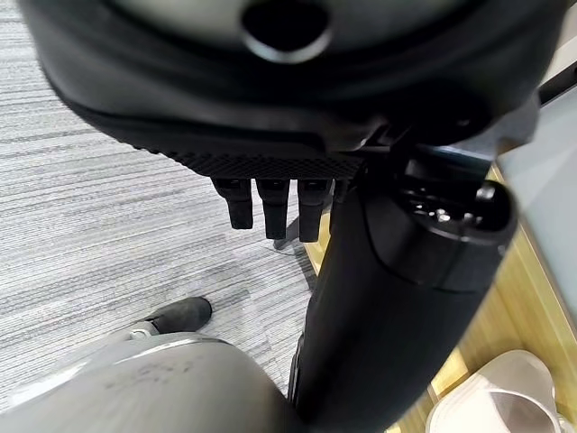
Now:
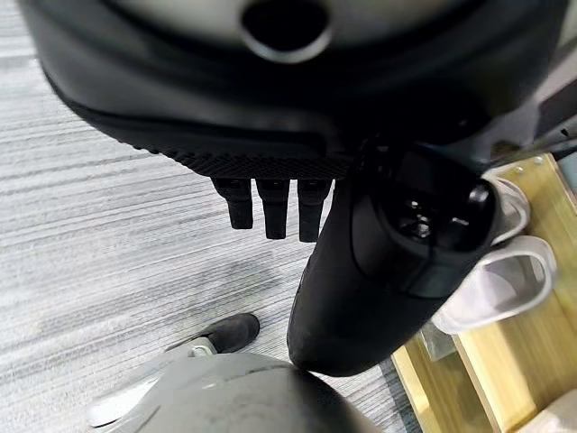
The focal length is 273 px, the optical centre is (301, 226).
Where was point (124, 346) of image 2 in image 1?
[60, 334]
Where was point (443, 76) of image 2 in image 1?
on the gripper
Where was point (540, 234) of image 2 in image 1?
hidden
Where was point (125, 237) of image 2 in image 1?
[60, 219]
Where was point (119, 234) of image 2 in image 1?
[52, 216]
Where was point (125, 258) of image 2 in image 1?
[61, 240]
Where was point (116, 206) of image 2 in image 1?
[48, 185]
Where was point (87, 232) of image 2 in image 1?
[17, 212]
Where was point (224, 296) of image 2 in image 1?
[172, 280]
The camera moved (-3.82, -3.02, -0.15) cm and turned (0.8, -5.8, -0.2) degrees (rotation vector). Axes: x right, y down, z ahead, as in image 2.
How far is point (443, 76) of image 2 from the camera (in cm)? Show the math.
Same point in image 1: it moves with the camera, so can't triangulate
Depth by eye ≈ 4.7 cm
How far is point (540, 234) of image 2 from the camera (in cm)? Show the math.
Same point in image 1: hidden, so can't triangulate
Depth by eye ≈ 36.1 cm
